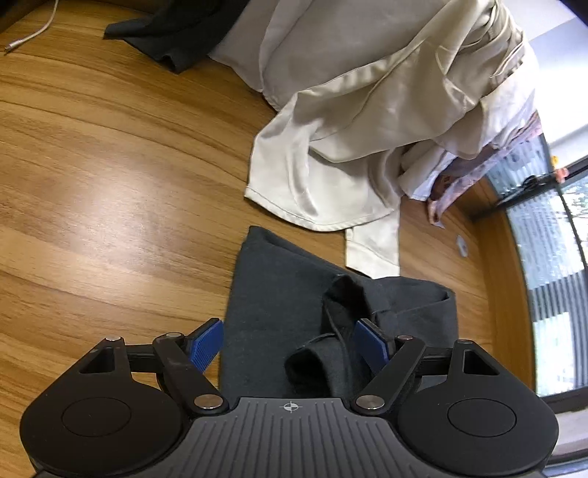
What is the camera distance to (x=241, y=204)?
0.26 m

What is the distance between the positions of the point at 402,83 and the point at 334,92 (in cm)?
8.7

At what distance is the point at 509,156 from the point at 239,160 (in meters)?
0.64

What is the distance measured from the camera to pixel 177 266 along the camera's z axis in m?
0.20

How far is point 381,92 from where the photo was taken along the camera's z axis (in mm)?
284

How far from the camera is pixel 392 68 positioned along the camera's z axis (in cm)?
25.8

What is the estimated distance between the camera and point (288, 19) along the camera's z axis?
0.25 metres

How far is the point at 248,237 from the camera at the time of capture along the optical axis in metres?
0.23

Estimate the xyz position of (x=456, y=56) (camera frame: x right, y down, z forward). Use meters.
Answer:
(0.218, -0.257, 0.245)

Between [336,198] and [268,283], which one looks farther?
[336,198]

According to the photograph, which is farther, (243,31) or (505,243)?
(505,243)

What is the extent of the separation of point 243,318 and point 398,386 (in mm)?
162

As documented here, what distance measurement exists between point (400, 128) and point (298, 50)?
16.3 cm

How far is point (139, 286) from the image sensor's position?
180 mm

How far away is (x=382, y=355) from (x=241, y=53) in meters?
0.38

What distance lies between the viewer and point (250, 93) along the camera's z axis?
32.0cm

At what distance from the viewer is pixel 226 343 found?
0.20 m

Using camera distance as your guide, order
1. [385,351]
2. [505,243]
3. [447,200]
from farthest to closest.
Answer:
[505,243] > [447,200] > [385,351]

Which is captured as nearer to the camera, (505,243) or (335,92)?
(335,92)

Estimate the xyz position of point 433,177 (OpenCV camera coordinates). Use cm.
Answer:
(28.6, -14.9, 49.2)

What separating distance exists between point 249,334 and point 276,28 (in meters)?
0.35

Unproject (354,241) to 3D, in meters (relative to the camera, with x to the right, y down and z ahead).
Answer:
(0.077, -0.013, 0.333)

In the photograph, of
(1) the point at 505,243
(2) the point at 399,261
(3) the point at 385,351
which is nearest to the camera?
(3) the point at 385,351
